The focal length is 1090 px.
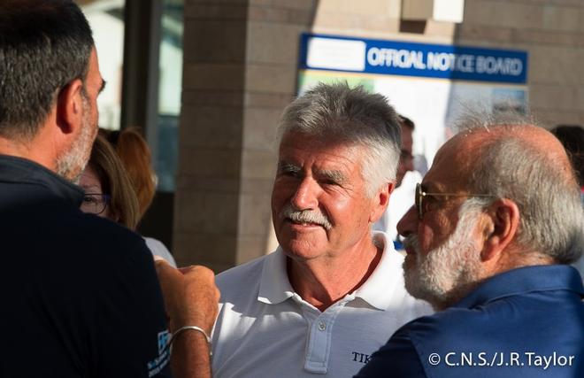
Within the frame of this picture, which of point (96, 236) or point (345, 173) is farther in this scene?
point (345, 173)

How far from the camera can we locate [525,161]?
2518mm

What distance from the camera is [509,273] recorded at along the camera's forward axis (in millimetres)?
2432

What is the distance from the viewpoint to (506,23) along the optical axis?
344 inches

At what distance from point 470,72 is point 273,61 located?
1.78 meters

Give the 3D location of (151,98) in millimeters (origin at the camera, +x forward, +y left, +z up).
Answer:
(9766, 1262, 812)

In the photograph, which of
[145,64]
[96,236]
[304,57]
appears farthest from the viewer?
[145,64]

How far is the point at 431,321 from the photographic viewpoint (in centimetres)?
235

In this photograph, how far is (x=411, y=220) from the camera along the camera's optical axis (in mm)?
2805

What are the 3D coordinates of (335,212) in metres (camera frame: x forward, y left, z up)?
(3.38, -0.14, -0.07)

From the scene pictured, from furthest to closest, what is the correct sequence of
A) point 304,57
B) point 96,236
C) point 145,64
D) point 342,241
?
point 145,64
point 304,57
point 342,241
point 96,236

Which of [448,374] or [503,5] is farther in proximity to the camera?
[503,5]

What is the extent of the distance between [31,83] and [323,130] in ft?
4.88

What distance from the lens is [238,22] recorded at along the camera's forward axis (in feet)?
25.0

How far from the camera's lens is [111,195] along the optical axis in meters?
3.85

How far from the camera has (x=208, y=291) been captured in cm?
295

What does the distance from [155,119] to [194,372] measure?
7077 millimetres

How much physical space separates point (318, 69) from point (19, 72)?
5.81 metres

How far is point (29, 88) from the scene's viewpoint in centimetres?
204

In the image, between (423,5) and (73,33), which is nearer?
(73,33)

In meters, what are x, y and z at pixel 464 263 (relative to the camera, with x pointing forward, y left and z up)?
(2.54, -0.40, -0.17)

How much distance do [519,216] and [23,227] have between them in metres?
1.14

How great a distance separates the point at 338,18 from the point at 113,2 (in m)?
2.96
